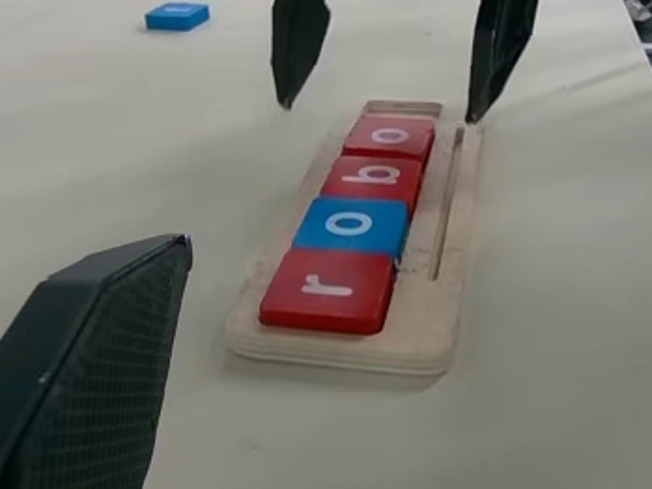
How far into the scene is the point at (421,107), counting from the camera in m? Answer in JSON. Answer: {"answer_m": 0.310}
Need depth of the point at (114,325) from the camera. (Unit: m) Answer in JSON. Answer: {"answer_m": 0.077}
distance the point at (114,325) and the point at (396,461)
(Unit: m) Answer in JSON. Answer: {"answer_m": 0.100}
